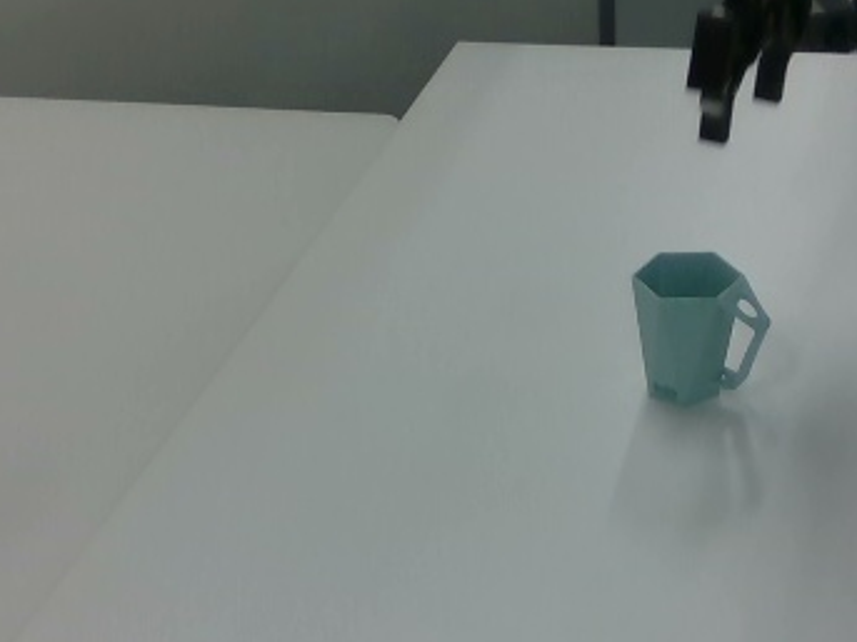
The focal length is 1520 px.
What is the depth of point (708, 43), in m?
1.066
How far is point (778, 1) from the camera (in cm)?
110.0
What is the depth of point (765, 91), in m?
1.176
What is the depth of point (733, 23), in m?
1.049
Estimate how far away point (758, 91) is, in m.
1.180
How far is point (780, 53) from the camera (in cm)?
115.5
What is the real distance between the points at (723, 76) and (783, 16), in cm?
8.2
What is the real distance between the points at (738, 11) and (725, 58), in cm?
3.8
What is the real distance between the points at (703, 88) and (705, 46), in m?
0.030
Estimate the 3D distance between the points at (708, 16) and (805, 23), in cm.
14.2
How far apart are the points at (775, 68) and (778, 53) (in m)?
0.012
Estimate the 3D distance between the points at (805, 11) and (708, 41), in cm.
13.2
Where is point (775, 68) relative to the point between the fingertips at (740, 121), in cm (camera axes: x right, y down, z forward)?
2.9, -4.2, 1.0
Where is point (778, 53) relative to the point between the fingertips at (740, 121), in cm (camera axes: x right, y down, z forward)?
2.9, -5.2, 0.4
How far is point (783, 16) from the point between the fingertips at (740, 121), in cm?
8.4
